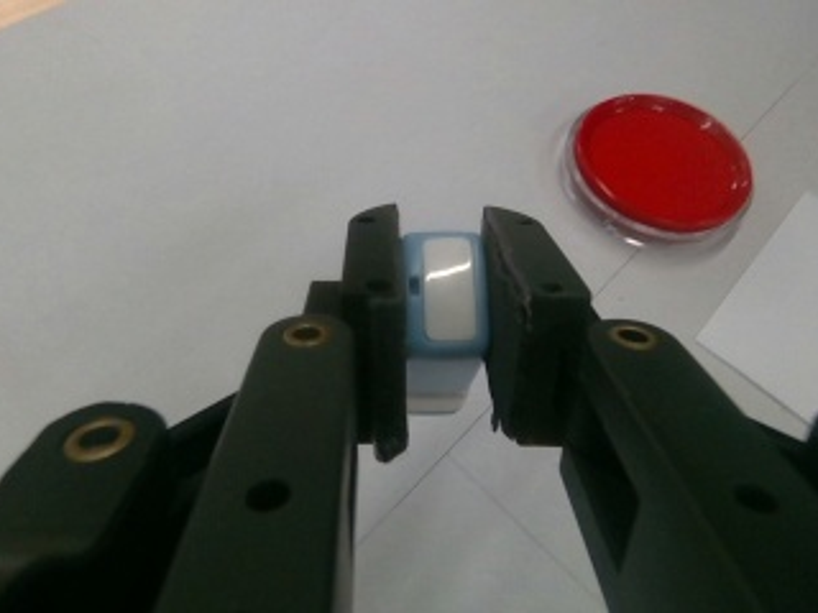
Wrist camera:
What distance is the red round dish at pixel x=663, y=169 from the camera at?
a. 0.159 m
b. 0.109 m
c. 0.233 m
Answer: c.
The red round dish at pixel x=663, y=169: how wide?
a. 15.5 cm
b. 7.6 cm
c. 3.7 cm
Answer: b.
